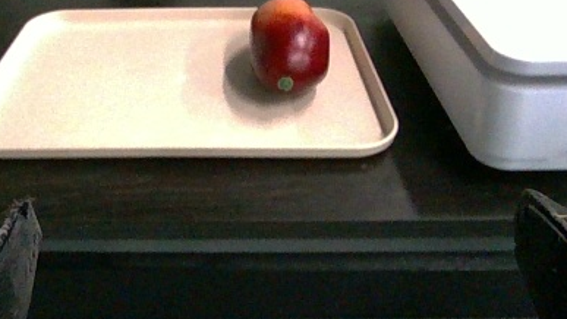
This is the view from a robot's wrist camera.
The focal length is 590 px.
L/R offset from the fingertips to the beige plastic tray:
Left 10.8 cm
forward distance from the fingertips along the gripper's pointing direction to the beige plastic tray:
33.5 cm
